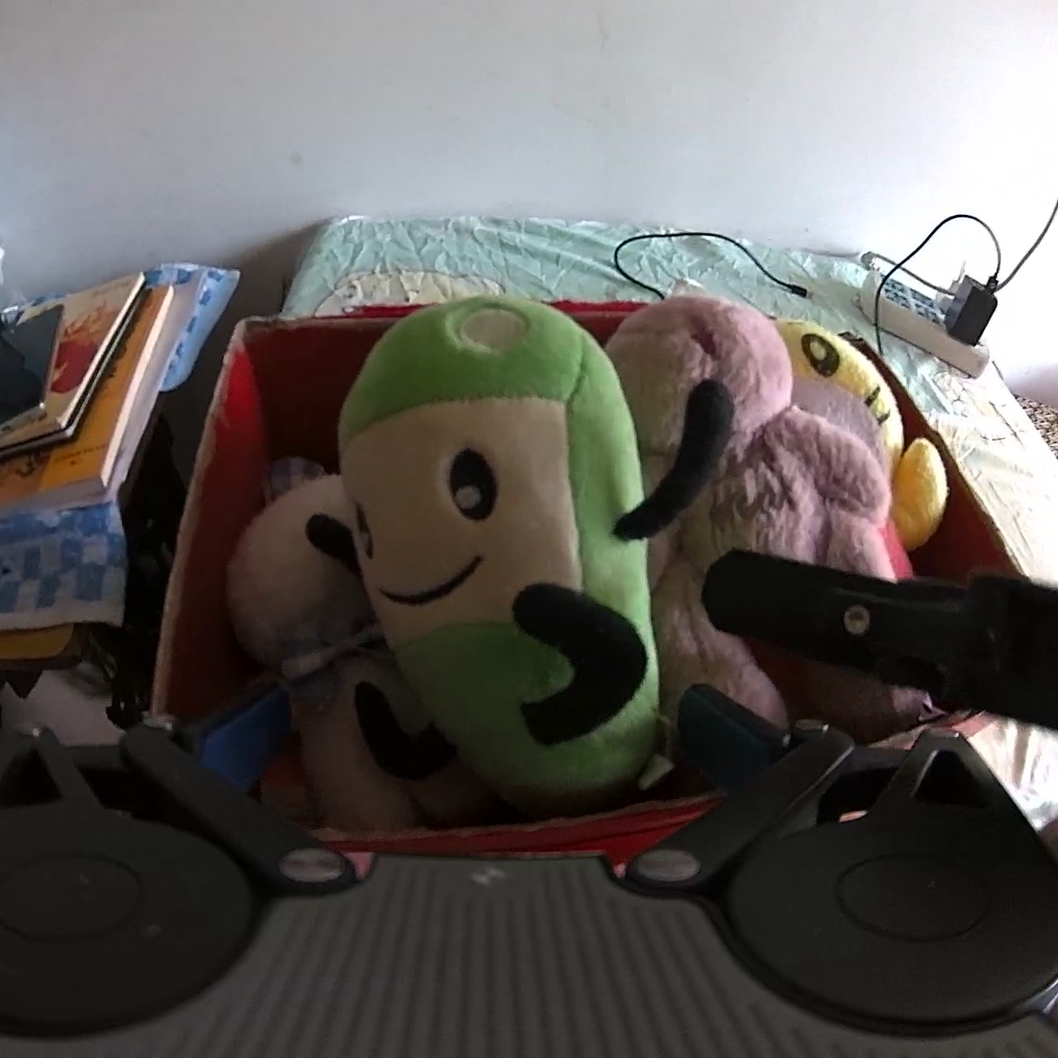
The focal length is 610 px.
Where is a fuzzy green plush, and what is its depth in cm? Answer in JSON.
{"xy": [503, 526], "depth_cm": 11.9}
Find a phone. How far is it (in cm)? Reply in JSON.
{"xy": [15, 383], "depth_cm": 34.2}
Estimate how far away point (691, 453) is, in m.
0.121
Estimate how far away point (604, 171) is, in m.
0.540
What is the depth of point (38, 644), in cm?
27.3
